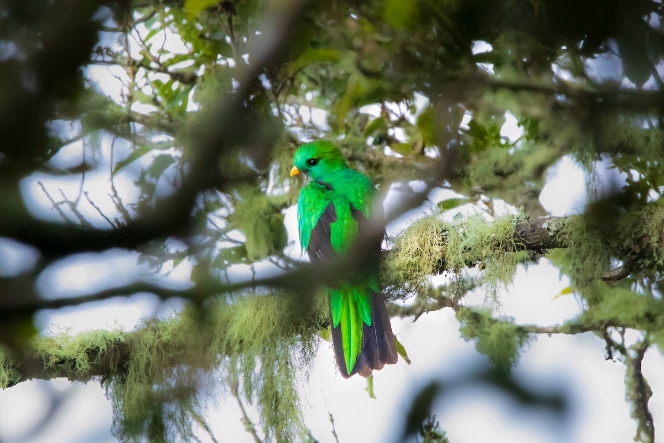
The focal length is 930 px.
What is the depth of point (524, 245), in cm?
125.0
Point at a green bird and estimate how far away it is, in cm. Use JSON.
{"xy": [336, 236], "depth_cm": 142.1}
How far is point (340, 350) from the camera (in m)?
1.324
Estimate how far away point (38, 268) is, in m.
0.666
